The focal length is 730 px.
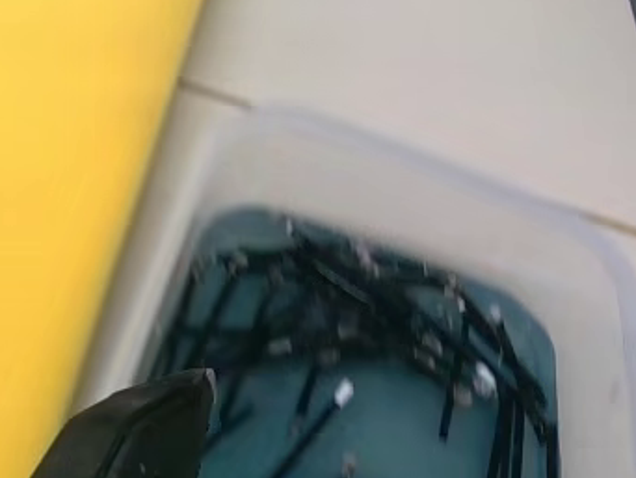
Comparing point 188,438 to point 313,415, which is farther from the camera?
point 313,415

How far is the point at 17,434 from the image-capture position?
0.594ft

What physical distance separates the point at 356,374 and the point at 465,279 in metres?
0.062

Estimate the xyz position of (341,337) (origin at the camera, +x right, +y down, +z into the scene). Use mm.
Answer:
(8, 34, 245)

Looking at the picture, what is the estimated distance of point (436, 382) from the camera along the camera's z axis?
0.817 ft

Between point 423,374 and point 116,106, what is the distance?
135mm

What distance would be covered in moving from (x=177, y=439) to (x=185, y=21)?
0.226 meters

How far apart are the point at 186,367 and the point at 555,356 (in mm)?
138

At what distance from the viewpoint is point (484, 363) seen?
0.258 m

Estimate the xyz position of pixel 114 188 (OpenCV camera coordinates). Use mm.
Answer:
(-61, -14, 230)

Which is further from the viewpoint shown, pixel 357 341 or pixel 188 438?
pixel 357 341

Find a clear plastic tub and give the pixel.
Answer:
(623, 424)

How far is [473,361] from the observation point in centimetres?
25.7

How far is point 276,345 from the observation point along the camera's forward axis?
235 millimetres

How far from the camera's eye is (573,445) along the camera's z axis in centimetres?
25.0

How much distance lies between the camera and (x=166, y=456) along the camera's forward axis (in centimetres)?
8.4

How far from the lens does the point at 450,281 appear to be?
10.63 inches
